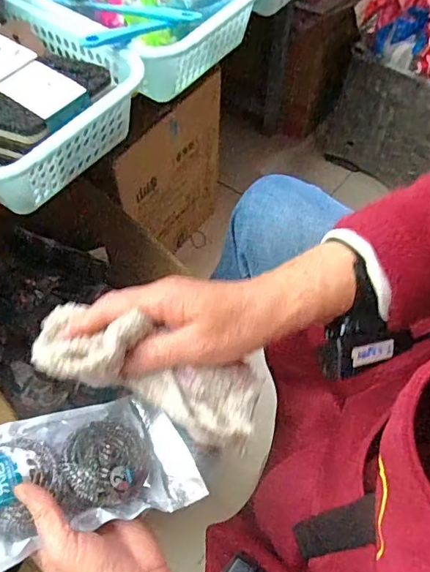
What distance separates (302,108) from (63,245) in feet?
2.280

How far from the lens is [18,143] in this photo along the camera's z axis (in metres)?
0.497

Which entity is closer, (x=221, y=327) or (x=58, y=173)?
(x=221, y=327)

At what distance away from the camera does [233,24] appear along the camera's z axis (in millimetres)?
618

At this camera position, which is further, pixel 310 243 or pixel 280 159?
pixel 280 159

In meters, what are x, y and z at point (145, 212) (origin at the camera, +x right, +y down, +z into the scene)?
(-0.135, -0.126, 0.925)

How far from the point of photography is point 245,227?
1.819 feet

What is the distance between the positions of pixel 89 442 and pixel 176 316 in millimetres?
138

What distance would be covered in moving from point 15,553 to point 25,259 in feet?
2.145

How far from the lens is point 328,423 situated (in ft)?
1.595

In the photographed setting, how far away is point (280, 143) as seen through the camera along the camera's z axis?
1317mm

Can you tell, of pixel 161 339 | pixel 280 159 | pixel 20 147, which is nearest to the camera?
pixel 161 339

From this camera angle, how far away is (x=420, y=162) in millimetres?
1159

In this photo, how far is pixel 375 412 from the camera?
39.0 cm

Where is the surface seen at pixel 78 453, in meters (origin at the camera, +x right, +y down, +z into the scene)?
(-0.107, 0.132, 0.344)

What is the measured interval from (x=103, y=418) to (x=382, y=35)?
3.331ft

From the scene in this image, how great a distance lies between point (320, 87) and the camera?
3.921 feet

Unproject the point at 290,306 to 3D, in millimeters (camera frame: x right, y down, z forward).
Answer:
(48, 17, 315)

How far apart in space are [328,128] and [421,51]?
9.74 inches

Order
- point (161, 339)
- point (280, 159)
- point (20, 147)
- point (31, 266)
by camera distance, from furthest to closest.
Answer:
point (280, 159) → point (31, 266) → point (20, 147) → point (161, 339)

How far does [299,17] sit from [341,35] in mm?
128

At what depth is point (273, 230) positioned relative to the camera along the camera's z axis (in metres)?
0.527
